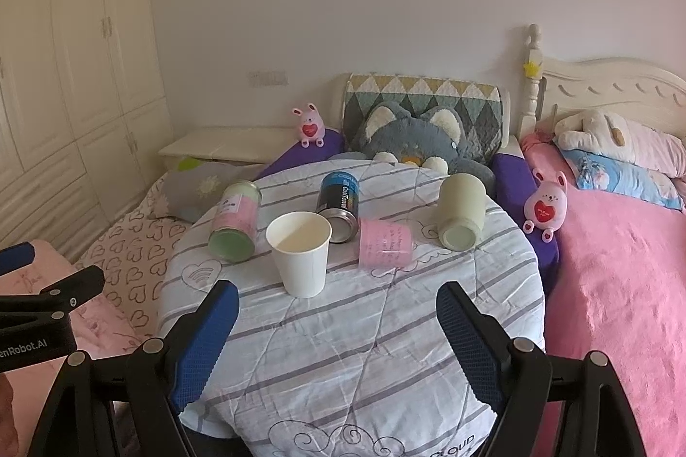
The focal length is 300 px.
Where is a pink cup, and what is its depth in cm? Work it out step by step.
Location: (385, 243)
Edges: (360, 243), (412, 244)
Size in pixels = √((412 − 360)² + (244 − 243)²) = 52 px
True size ≈ 6.4 cm
Depth = focal length × true size / size in pixels = 300 × 6.4 / 52 = 36.9 cm
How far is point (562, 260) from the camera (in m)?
0.565
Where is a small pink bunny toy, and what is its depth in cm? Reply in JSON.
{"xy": [547, 206], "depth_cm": 57.3}
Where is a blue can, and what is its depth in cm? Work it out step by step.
Location: (340, 191)
Edges: (317, 206), (357, 207)
Size in pixels = √((357 − 317)² + (207 − 206)²) = 40 px
True size ≈ 5.8 cm
Depth = focal length × true size / size in pixels = 300 × 5.8 / 40 = 43.5 cm
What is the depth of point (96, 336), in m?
0.513
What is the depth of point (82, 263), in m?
1.005
